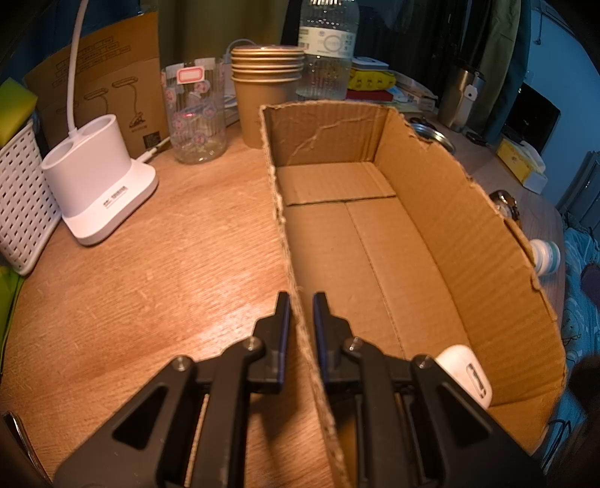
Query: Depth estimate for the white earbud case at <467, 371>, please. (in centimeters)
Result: 8.3 cm
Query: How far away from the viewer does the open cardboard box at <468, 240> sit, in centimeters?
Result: 12.1 cm
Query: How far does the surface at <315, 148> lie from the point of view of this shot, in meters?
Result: 0.204 m
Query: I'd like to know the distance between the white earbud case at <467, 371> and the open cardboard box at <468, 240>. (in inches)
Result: 3.3 in
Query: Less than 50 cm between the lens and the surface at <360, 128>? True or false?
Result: True
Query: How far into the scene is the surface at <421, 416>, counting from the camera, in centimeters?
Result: 4.7 cm
